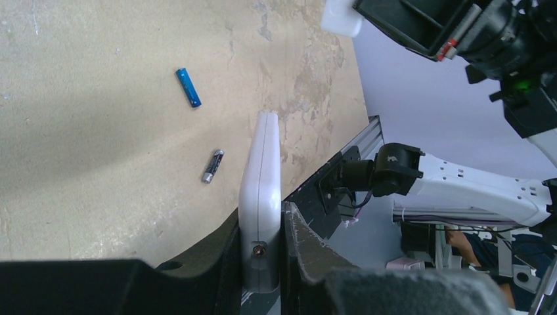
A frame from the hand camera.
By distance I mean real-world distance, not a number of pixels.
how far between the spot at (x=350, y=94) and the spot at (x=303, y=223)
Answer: About 60.8 cm.
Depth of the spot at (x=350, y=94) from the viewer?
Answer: About 67.2 cm.
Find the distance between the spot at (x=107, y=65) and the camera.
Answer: About 24.8 cm.
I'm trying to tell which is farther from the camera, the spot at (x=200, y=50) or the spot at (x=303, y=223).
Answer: The spot at (x=200, y=50).
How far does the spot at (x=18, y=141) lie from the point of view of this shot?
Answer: About 19.8 cm.
